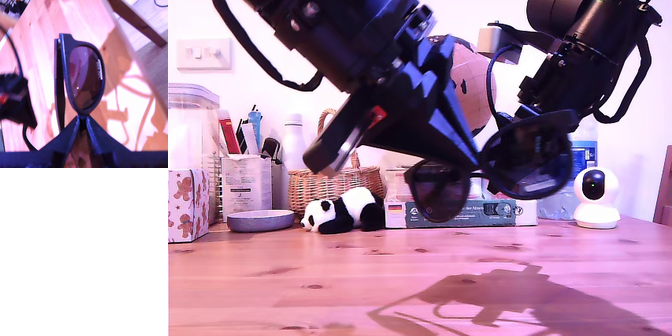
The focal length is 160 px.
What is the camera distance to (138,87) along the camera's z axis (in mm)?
233

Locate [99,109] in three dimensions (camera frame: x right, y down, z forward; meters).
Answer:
(0.027, 0.044, 0.273)

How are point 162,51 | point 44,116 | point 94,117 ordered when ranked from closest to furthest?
point 94,117 < point 44,116 < point 162,51

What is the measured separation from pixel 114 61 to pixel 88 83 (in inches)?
6.09

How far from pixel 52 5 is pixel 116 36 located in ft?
0.737

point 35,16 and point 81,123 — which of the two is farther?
point 35,16

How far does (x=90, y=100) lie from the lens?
12.1 centimetres

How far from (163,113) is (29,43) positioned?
39.7cm

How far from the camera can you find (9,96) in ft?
0.536

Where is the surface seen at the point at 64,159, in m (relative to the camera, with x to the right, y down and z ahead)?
(-0.009, 0.035, 0.073)

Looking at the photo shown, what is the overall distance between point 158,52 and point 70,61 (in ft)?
3.022

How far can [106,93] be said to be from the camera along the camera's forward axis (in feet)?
0.879

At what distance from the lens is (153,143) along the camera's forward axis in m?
0.211

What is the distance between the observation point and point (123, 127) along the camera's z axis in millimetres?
241

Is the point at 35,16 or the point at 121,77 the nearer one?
the point at 121,77

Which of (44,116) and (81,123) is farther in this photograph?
(44,116)

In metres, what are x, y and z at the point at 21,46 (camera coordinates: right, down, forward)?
(-0.198, -0.119, 0.497)

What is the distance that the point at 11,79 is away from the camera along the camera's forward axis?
0.166m

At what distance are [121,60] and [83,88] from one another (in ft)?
0.509

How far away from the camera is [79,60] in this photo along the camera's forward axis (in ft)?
0.388

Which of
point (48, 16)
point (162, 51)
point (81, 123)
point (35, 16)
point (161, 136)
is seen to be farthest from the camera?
point (162, 51)

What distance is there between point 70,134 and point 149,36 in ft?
2.632

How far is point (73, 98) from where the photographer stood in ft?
0.366
